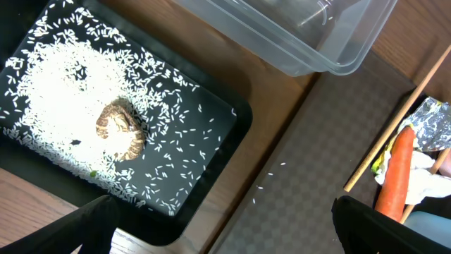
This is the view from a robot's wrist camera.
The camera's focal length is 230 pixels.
How far is the black tray at 211,152 displaced sideways from the gripper fingers, in millimetres? Positive means right. -> -20
